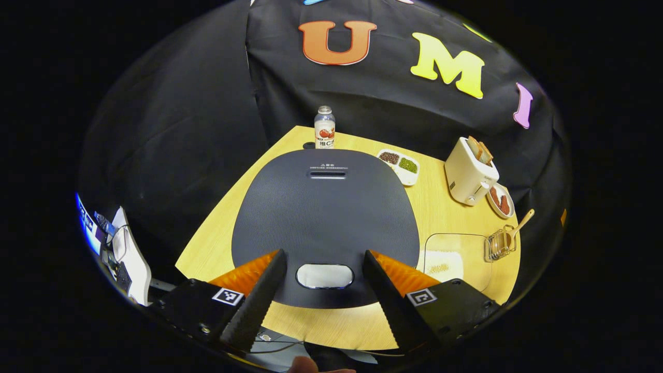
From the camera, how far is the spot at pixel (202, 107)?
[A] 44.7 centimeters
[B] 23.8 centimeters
A
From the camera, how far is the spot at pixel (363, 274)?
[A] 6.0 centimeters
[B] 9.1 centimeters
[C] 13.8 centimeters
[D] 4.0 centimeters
C
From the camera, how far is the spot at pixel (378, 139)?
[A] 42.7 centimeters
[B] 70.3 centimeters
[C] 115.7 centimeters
B
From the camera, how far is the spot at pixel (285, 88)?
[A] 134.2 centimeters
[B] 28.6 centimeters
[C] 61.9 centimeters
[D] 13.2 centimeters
C
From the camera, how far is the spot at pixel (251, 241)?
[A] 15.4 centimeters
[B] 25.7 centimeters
A
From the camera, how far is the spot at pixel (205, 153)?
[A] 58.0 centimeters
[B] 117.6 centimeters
A
